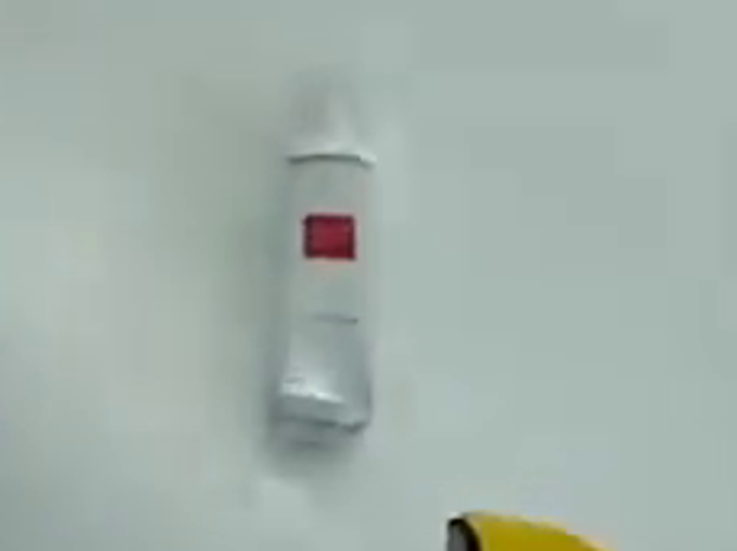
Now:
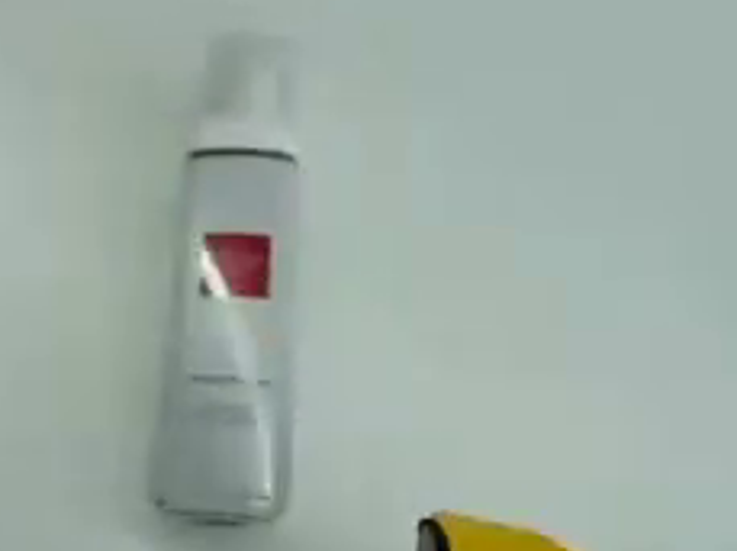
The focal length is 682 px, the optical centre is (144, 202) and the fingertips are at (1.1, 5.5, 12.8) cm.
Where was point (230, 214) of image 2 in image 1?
[319, 203]
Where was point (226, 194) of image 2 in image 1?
[316, 189]
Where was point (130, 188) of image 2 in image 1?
[230, 193]
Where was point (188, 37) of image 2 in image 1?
[273, 74]
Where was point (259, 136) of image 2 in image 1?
[339, 147]
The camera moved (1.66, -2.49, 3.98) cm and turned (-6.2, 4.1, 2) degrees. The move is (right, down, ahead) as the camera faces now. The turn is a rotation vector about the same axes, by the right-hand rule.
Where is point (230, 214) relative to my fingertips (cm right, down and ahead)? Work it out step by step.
Match in image 1: (319, 203)
Lens distortion: small
Without the rotation = (319, 203) rotated by (6.2, -4.1, -2) degrees = (267, 124)
Disparity in y = 124 - 214 = -90 px
Pixels from centre = 124 - 202 = -78 px
Depth = (focal length * move down - pixels from centre * move ahead) / disparity = (682 * (-2.49) - (-78) * 3.98) / (-90) = (-1698.18 - (-310.44)) / (-90) = -1387.74 / (-90) = 15.4 cm
Right of the camera = (x - centre x) * depth / focal length = (230 - 144) * 15.4 / 682 = 1.9 cm
Down from the camera = (y - centre y) * depth / focal length = (214 - 202) * 15.4 / 682 = 0.3 cm
Offset = (right, down, depth) - fingertips = (1.9, 0.3, 15.4) - (1.1, 5.5, 12.8) = (0.8, -5.2, 2.6) cm
Between the fingers? no
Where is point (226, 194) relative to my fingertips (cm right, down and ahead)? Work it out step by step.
Match in image 1: (316, 189)
Lens distortion: small
Without the rotation = (316, 189) rotated by (6.2, -4.1, -2) degrees = (264, 110)
Disparity in y = 110 - 194 = -84 px
Pixels from centre = 110 - 202 = -92 px
Depth = (focal length * move down - pixels from centre * move ahead) / disparity = (682 * (-2.49) - (-92) * 3.98) / (-84) = (-1698.18 - (-366.16)) / (-84) = -1332.02 / (-84) = 15.9 cm
Right of the camera = (x - centre x) * depth / focal length = (226 - 144) * 15.9 / 682 = 1.9 cm
Down from the camera = (y - centre y) * depth / focal length = (194 - 202) * 15.9 / 682 = -0.2 cm
Offset = (right, down, depth) - fingertips = (1.9, -0.2, 15.9) - (1.1, 5.5, 12.8) = (0.8, -5.7, 3.1) cm
Between the fingers? no
